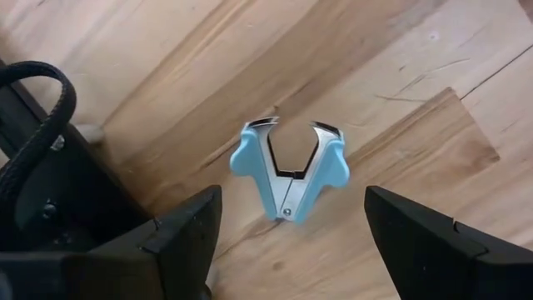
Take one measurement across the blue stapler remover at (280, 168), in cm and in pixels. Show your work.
Physical size ≈ 5.2 cm
Opposite edges: (229, 162), (348, 177)
Size in pixels = sqrt((348 - 229)^2 + (177 - 162)^2) = 120 px
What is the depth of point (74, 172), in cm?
13.6
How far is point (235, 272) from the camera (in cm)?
16.1
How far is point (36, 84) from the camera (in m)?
0.153
